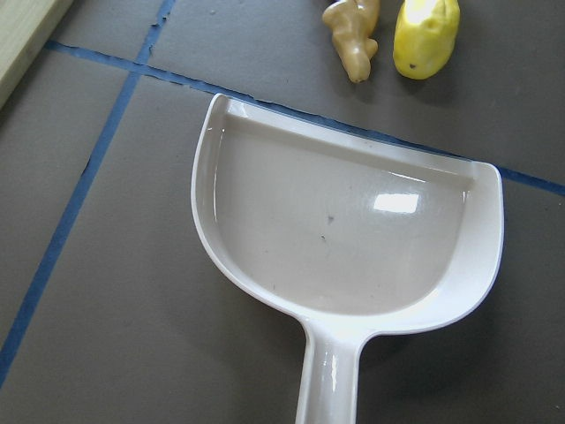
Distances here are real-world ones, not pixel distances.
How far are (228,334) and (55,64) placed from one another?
10.32 inches

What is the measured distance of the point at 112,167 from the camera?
0.316m

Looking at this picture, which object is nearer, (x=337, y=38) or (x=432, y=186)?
(x=432, y=186)

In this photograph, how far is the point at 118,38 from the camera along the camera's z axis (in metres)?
0.356

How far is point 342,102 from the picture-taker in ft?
1.189

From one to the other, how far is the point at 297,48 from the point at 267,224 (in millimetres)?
173

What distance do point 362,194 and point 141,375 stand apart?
0.209 m

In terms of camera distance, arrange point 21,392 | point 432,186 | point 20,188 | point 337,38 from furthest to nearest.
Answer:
1. point 337,38
2. point 432,186
3. point 20,188
4. point 21,392

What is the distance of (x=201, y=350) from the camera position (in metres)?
0.281

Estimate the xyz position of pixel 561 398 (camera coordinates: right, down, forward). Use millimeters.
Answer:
(206, 136, 301)

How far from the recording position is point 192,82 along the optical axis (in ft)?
1.150

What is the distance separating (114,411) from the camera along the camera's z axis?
263mm

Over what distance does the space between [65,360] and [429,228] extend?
0.923 feet

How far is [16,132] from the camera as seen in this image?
1.036 feet

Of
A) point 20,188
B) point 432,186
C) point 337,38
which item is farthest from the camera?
point 337,38

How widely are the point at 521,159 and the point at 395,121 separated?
0.390 ft

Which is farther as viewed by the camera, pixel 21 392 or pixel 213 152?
pixel 213 152

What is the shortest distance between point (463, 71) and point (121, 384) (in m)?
0.393

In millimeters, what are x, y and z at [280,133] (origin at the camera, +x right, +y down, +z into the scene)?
(-2, -66, 339)

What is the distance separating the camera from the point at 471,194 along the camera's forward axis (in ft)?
1.131

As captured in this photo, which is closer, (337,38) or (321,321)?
(321,321)

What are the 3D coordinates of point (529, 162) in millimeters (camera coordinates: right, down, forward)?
(221, -47, 367)

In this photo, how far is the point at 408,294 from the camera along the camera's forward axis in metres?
0.312
